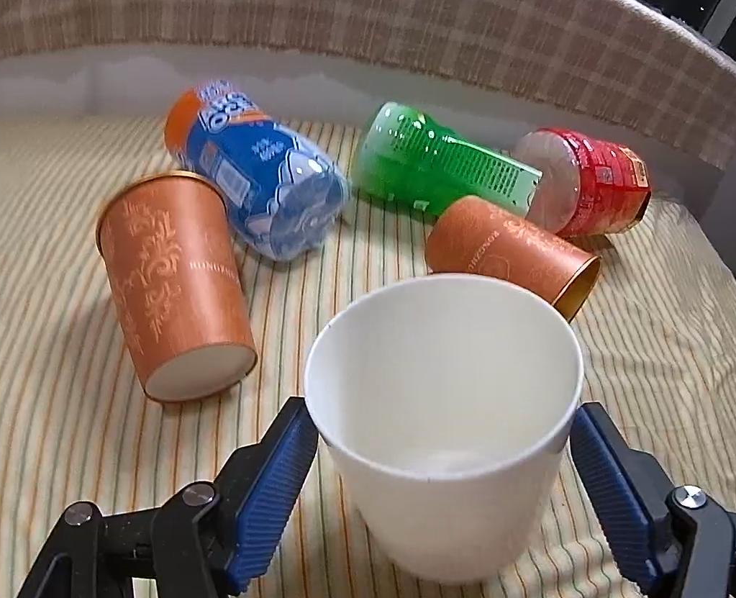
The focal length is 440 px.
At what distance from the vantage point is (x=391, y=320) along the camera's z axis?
141 millimetres

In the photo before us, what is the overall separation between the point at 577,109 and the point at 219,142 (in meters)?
0.34

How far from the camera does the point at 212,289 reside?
6.77 inches

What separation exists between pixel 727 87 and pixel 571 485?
466 millimetres

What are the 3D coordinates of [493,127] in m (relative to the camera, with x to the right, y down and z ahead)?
(0.116, -0.166, 0.390)

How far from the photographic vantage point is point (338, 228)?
0.29m

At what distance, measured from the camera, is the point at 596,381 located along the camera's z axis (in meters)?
0.24

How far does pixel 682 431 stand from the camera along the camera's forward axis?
230 millimetres

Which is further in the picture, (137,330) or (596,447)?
(137,330)

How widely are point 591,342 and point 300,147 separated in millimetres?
218

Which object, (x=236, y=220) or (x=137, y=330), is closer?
(x=137, y=330)

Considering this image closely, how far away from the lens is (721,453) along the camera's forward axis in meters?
0.22

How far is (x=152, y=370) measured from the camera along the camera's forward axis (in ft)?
0.51

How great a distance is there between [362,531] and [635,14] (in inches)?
17.65

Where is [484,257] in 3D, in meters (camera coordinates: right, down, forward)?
(0.060, -0.021, 0.224)

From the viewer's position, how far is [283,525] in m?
0.09

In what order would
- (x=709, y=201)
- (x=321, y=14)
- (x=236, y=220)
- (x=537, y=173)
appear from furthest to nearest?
1. (x=709, y=201)
2. (x=321, y=14)
3. (x=537, y=173)
4. (x=236, y=220)

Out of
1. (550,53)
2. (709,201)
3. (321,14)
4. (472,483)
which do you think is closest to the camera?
(472,483)

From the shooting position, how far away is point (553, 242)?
215 millimetres

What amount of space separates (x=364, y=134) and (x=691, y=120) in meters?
0.39

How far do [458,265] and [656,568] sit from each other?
0.20 metres

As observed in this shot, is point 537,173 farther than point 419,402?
Yes

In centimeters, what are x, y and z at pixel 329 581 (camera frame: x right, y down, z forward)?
(-2.0, 11.4, 15.4)
